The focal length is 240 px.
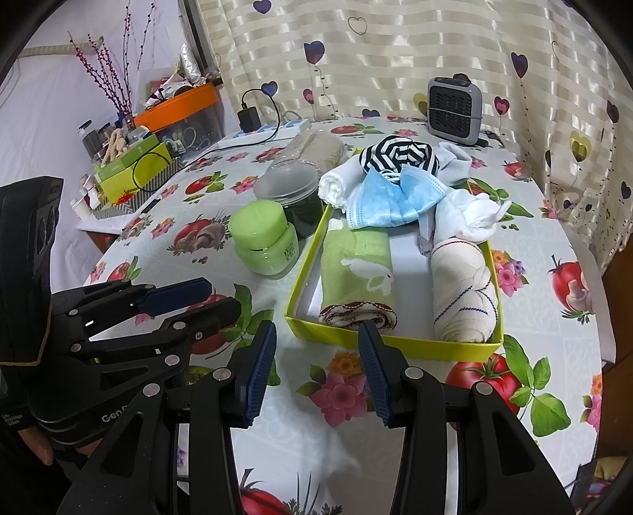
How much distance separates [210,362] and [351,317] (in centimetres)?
12.7

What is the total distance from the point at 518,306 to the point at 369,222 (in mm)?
155

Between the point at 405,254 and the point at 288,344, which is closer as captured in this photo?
the point at 288,344

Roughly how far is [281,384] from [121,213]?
64.1 cm

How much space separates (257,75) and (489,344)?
29.51 inches

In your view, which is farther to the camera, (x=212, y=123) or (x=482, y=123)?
(x=212, y=123)

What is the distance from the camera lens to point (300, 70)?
485mm

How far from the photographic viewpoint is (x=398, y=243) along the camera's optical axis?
0.229 meters

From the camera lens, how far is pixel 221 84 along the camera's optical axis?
0.572 meters

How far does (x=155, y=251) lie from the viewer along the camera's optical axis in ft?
1.049

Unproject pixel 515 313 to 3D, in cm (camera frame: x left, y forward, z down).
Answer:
(-17.1, 15.3, 4.1)

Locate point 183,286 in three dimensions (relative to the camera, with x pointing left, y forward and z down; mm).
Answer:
(93, 155, 14)

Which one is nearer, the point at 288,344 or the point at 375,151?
the point at 288,344

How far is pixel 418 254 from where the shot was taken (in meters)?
0.215

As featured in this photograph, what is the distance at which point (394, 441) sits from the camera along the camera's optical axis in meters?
0.120

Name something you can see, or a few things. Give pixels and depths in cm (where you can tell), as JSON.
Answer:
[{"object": "green jar", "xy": [265, 241], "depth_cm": 19.8}, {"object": "yellow-green tray", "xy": [300, 317]}, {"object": "rolled green towel", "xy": [358, 269], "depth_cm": 17.4}, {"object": "clear lidded jar", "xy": [290, 188]}, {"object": "striped black-and-white cloth", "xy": [400, 155], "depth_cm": 23.0}, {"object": "rolled cream cloth", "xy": [463, 285], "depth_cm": 13.2}]

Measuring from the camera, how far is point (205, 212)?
359 millimetres

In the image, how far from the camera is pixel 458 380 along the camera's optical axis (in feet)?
0.448
